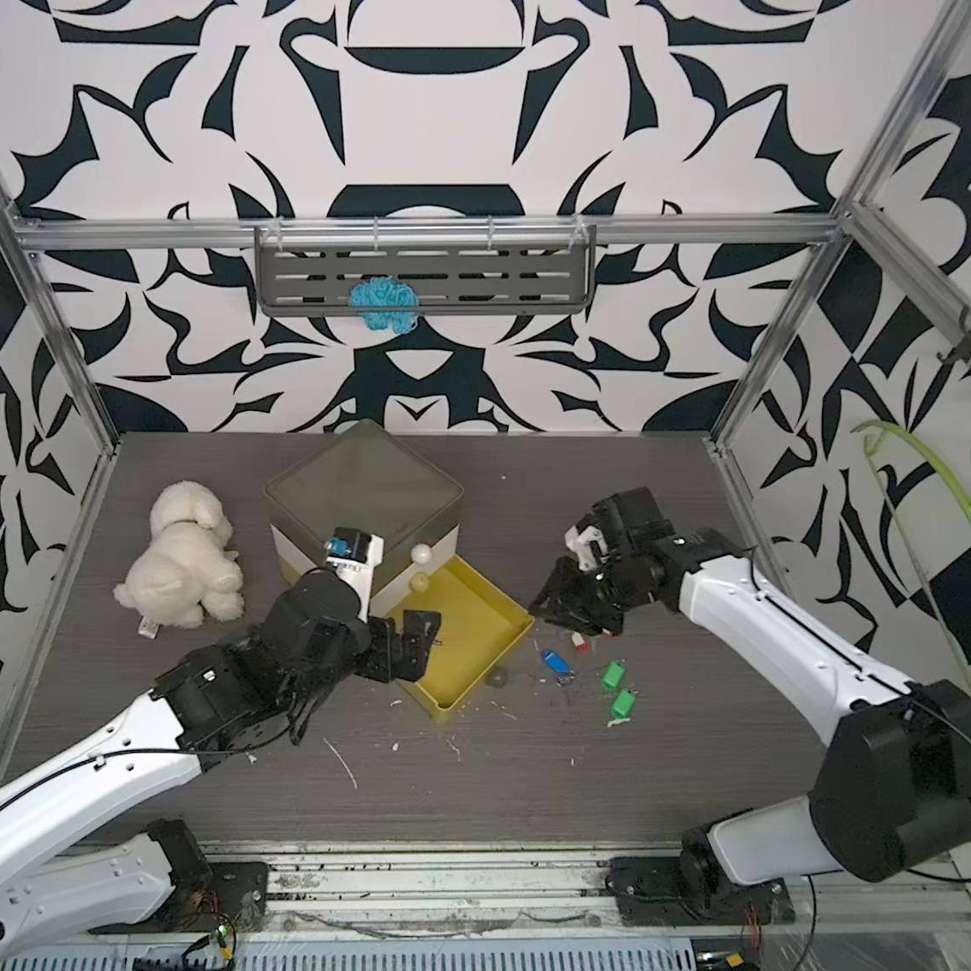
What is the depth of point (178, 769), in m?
0.462
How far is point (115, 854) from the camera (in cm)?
60.4
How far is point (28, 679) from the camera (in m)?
0.970
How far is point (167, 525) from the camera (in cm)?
98.0
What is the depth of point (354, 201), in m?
0.934
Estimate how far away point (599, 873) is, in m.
0.775
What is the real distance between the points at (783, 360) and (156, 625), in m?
1.109
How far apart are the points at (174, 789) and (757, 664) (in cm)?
47.7
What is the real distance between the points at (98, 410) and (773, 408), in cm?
120.4
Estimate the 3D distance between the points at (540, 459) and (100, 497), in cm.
82.2
